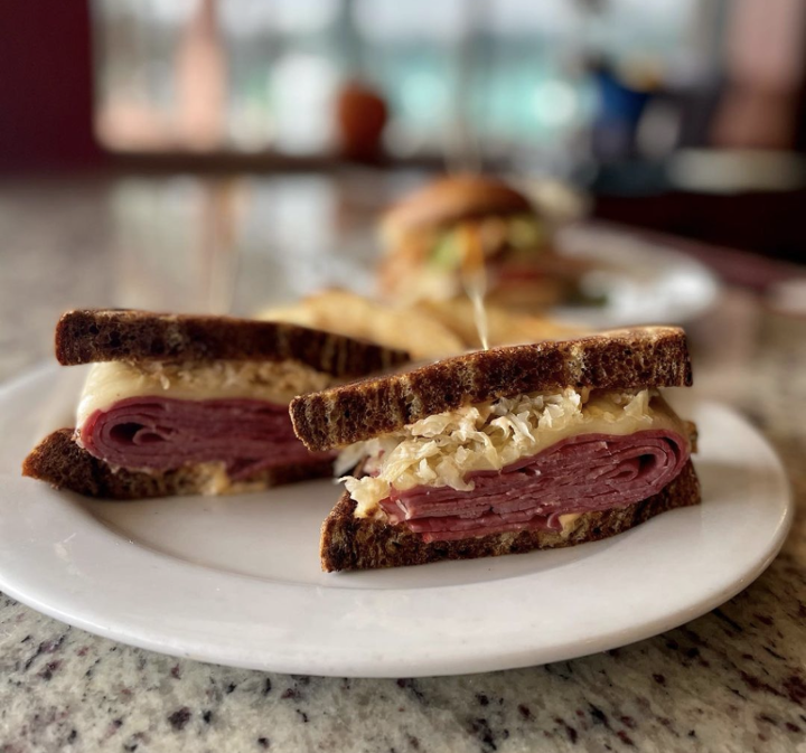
The physical length of the dark rye bread at <491, 380> comes to roughly 0.116 metres.
In the real world, the longest dimension of the blurred burger in background is about 0.128 metres.
Of the two, the sandwich half at <506, 451> and the blurred burger in background, the farther is the blurred burger in background.
